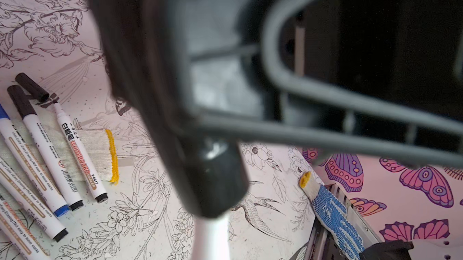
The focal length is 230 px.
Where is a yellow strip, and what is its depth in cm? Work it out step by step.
Pixel: (113, 147)
Endpoints: (110, 130), (115, 183)
Apparent size = sqrt((115 - 110)^2 + (183 - 130)^2) = 53 px
True size: about 6.7 cm
Depth = focal length * true size / apparent size = 230 * 6.7 / 53 = 29.1 cm
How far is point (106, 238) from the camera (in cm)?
25.1
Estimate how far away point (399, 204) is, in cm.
60.1
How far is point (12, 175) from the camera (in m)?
0.213
